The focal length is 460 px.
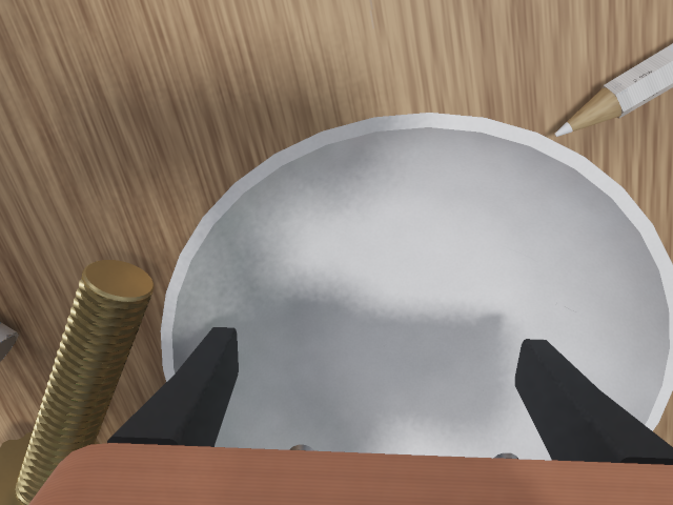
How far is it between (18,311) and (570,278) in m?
0.186

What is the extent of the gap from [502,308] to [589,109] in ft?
0.211

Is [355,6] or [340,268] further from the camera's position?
[340,268]

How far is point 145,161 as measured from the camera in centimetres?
14.5

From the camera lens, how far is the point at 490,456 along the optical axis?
154 millimetres

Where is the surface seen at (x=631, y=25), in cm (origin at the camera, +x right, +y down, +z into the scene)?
(7.9, -6.0, 12.4)

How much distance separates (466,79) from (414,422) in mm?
115

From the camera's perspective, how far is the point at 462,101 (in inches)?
5.25

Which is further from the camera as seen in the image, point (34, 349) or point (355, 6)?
point (34, 349)

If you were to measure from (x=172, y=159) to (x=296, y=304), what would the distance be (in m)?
0.060

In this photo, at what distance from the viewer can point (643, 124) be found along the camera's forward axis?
0.133m

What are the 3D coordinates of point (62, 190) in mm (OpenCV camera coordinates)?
(-89, -20, 150)

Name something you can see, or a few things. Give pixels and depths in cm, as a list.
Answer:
- bowl (421, 288): 15.1 cm
- bolt (79, 376): 13.7 cm

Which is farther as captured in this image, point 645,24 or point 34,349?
point 34,349

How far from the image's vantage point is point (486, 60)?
0.423 feet

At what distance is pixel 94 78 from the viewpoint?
137mm

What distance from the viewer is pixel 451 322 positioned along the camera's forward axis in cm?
15.5

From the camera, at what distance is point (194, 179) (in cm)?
14.6
